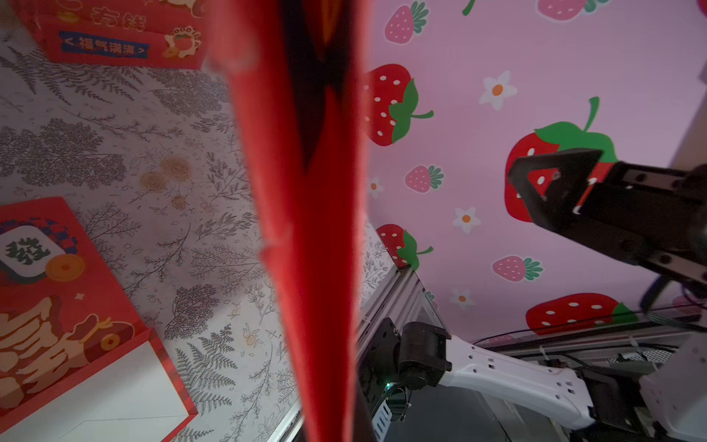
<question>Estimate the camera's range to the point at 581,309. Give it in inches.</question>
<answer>The camera is 20.0 in from the point at 581,309.</answer>
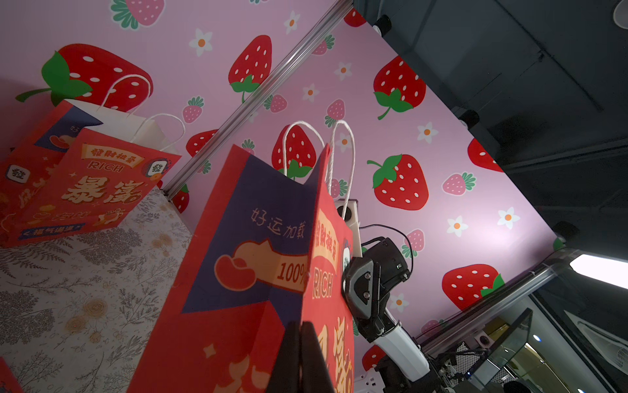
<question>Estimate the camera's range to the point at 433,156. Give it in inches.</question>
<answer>The camera is 26.3 in from the point at 433,156.</answer>
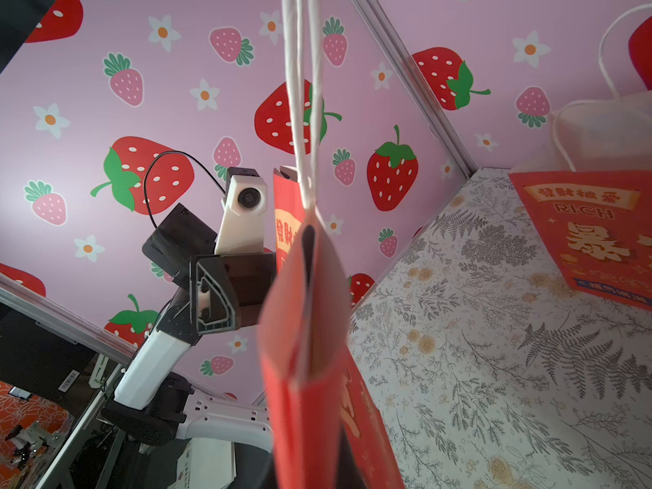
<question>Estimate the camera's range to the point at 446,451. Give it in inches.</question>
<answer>The camera is 18.9 in from the point at 446,451.</answer>
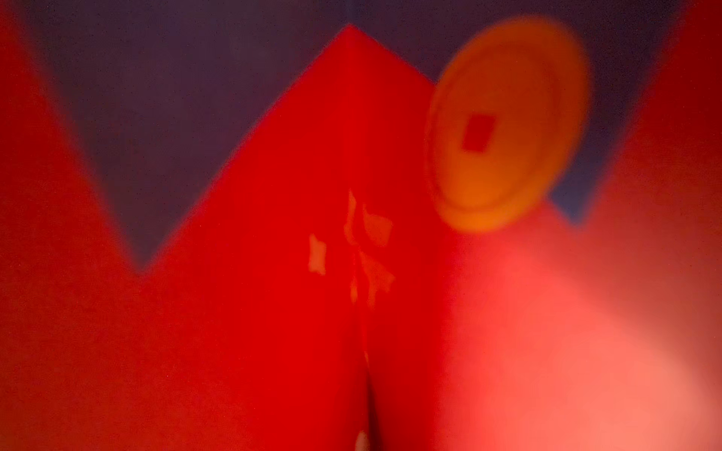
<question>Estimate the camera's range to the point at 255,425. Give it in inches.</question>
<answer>The camera is 2.0 in from the point at 255,425.</answer>
